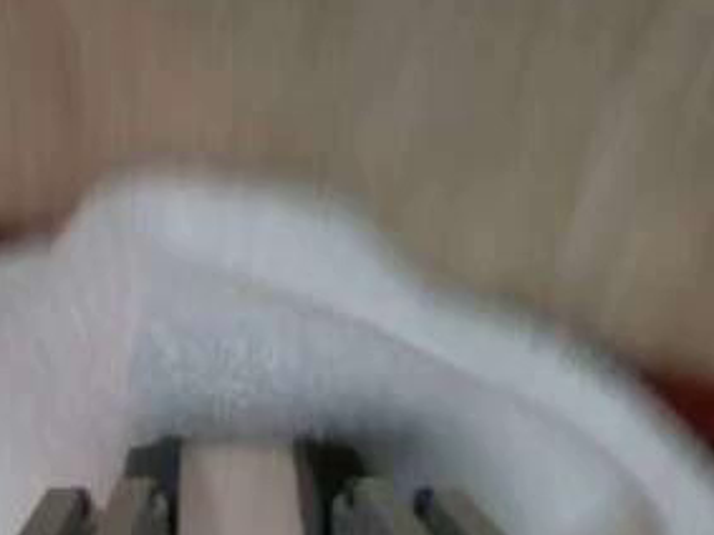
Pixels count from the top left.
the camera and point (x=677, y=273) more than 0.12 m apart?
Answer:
yep
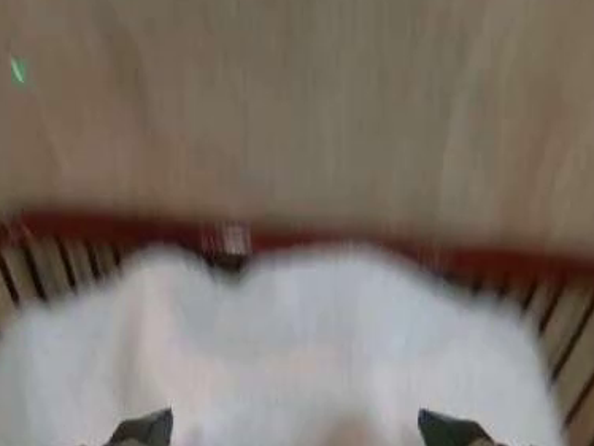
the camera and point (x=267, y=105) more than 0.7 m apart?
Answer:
nope
